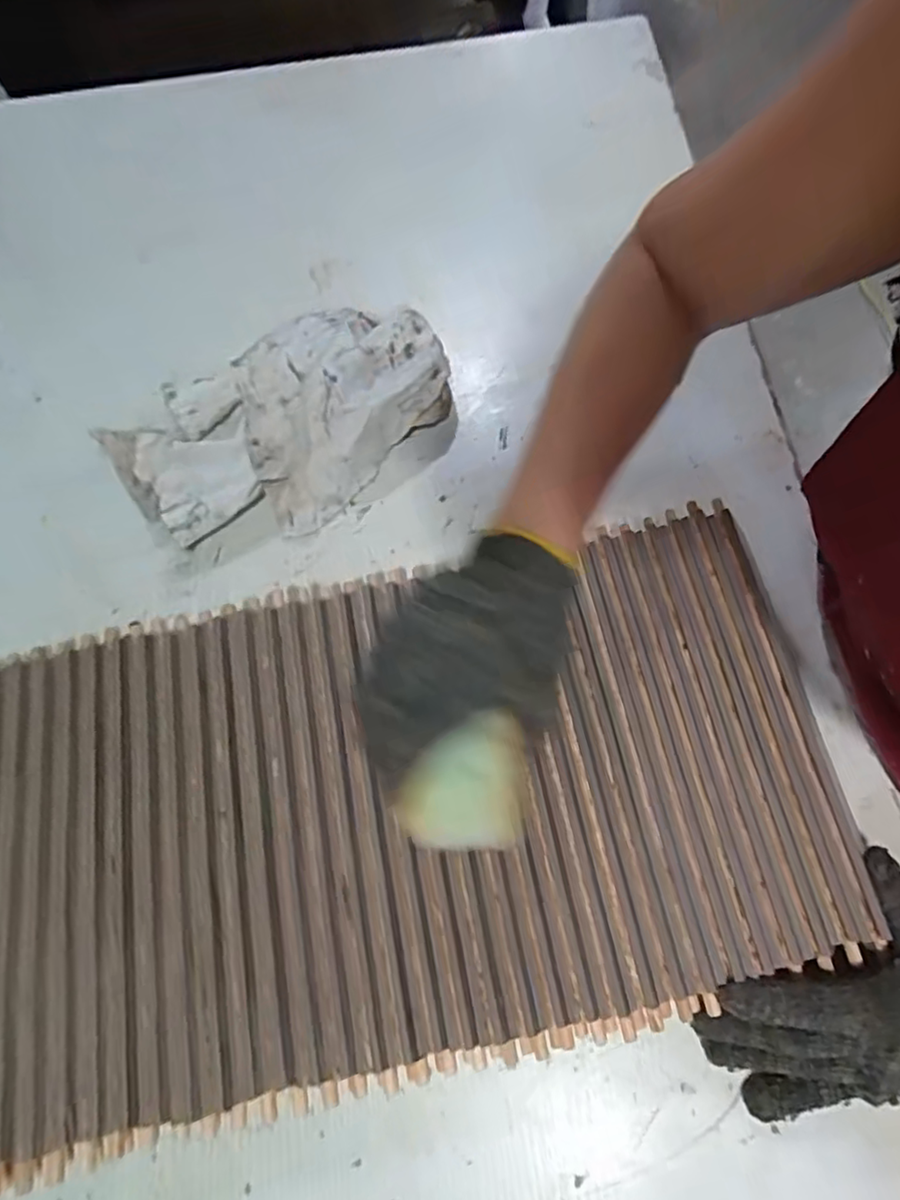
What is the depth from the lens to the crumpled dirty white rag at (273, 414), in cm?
48.8
